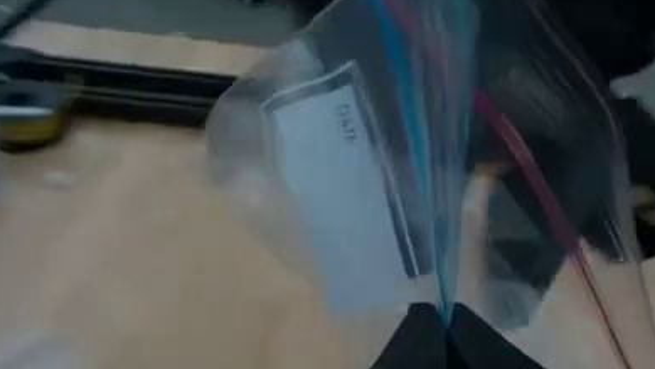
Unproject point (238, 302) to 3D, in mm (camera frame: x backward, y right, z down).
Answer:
(-394, -62, 84)

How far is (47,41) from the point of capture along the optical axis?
0.66 meters

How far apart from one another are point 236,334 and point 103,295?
0.10 metres

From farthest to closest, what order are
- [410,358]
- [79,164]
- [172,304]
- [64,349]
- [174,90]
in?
[174,90], [79,164], [172,304], [64,349], [410,358]

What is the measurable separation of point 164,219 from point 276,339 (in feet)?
0.49

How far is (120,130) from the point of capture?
0.55m

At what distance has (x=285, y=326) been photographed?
378 millimetres

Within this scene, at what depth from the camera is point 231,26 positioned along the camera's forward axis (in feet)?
7.77

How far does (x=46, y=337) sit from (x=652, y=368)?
413mm

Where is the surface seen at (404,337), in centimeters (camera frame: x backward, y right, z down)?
(-8.6, 1.3, 2.5)

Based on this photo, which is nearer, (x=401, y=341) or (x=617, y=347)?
(x=401, y=341)

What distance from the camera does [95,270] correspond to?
0.41 metres

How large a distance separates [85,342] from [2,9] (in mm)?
2437

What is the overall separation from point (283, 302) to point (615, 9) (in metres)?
0.30

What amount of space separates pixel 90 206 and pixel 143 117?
0.12 metres

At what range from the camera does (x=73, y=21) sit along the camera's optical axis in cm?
233.6

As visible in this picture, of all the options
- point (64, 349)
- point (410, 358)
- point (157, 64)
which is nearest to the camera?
point (410, 358)

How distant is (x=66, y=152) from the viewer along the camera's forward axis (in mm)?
522

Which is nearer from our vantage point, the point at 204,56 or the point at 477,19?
the point at 477,19

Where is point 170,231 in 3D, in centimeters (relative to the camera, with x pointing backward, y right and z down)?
(-44.7, -12.1, 3.8)

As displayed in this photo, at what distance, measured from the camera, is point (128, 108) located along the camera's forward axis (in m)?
0.56

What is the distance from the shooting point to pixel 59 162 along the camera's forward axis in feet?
1.68

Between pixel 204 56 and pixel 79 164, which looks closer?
pixel 79 164
